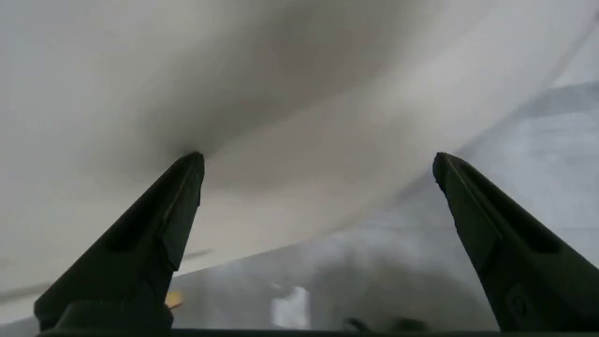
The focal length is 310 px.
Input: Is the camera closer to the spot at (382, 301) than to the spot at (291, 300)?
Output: yes
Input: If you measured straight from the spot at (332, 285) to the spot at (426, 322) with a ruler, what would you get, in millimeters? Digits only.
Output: 216
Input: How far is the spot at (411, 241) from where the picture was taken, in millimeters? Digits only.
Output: 663
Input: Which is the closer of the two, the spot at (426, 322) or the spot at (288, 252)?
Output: spot at (426, 322)
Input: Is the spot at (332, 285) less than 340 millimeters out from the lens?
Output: no
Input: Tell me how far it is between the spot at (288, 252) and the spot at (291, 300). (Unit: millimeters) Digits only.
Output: 125
